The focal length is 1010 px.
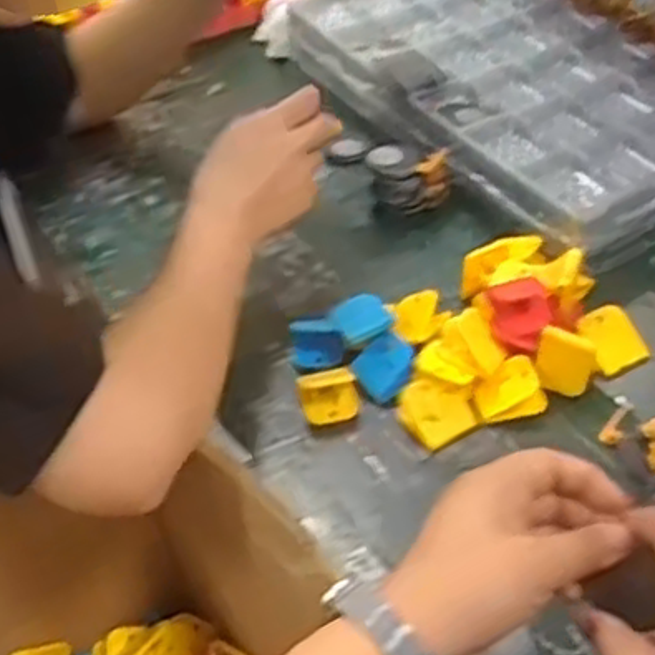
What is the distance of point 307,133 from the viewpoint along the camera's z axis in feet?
2.333

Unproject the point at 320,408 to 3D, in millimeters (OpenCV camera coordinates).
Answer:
(-4, 53, 660)

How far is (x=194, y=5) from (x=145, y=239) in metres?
0.195

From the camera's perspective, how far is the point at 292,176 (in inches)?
27.76

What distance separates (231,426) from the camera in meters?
0.660

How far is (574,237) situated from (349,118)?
1.000ft

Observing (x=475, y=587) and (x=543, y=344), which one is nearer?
(x=475, y=587)

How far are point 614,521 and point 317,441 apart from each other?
0.241 metres

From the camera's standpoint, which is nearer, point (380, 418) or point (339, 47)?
point (380, 418)

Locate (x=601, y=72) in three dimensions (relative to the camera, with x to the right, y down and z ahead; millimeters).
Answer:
(250, -234, 905)

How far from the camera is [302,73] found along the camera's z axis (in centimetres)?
100.6

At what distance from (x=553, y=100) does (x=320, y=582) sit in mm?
524

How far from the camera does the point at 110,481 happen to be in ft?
1.710

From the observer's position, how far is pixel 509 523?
434 mm

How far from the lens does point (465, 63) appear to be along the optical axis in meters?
0.911

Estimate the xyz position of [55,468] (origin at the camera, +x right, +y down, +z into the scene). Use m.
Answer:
(-0.136, 0.070, 0.517)

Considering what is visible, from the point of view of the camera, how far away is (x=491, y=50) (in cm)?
91.5

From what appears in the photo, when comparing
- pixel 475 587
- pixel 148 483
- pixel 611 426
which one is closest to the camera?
pixel 475 587

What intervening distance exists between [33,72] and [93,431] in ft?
1.656

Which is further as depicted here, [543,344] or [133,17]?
[133,17]

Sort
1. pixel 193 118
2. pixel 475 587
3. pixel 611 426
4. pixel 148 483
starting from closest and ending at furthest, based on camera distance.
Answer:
pixel 475 587 → pixel 148 483 → pixel 611 426 → pixel 193 118

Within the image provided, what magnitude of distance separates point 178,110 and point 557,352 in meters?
0.494

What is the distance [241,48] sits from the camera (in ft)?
3.583
